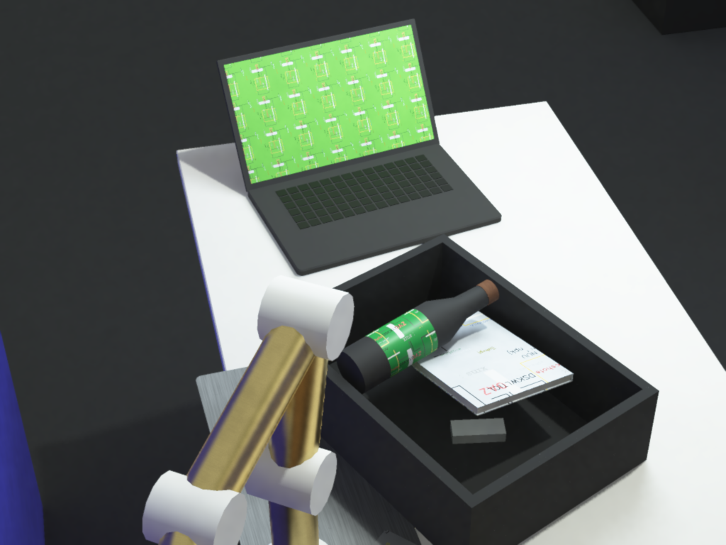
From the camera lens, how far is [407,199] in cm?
206.7

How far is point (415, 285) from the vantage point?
181.0 centimetres

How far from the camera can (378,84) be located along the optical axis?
84.59 inches

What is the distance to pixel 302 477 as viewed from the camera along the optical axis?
1340 millimetres

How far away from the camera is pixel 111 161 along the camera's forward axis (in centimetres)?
366.1

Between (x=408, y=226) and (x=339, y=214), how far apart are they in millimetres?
112

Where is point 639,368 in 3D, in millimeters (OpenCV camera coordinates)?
(377, 131, 1773)

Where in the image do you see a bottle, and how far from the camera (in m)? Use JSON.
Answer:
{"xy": [410, 337], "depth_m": 1.612}

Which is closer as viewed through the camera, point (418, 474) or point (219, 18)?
point (418, 474)

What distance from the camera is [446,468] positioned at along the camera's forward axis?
1.628 m

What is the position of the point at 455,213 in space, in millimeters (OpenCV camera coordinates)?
(145, -92, 2036)

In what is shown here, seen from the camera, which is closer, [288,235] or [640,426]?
[640,426]

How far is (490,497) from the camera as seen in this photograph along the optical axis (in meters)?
1.437

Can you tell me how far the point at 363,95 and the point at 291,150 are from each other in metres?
0.154

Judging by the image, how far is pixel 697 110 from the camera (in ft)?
12.624

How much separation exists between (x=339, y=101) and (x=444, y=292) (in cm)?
44.3

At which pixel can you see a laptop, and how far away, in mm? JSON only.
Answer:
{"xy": [347, 148], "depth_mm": 2140}

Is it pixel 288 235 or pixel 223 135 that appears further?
pixel 223 135

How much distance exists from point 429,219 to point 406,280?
255 millimetres
